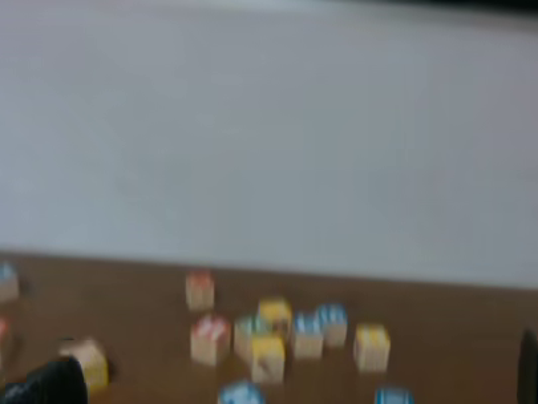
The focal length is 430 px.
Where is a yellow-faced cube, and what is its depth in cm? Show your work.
Location: (269, 347)
Edge pixels: (268, 336), (268, 382)
Size in the image = 382 − 336 = 46 px
Real size ≈ 4.3 cm
Distance from the camera = focal length × real size ÷ size in the image = 430 × 4.3 ÷ 46 = 40.2 cm
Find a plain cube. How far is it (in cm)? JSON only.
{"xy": [0, 279], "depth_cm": 49.9}
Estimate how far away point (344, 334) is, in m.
0.484
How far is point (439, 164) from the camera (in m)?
0.604
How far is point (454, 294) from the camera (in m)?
0.629
